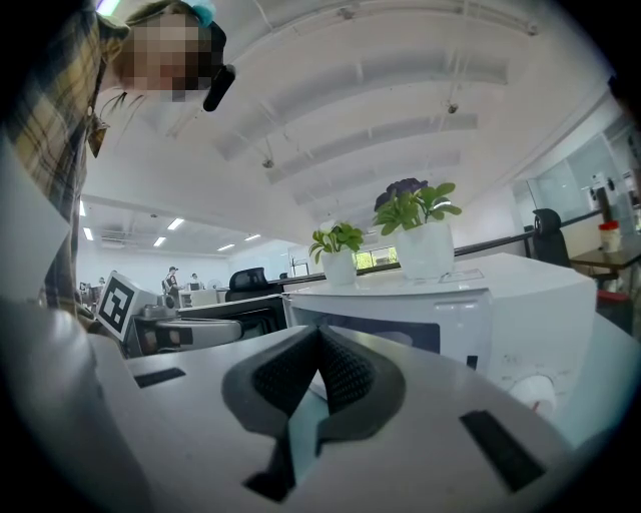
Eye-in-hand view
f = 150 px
Prompt: Which of the two, the microwave at 451,312 or point 292,307, is further from the camera?
Response: point 292,307

Prompt: If I'm looking through this camera, how far away is point 238,154? Answer in m. Leave out the unit.
Response: 2.51

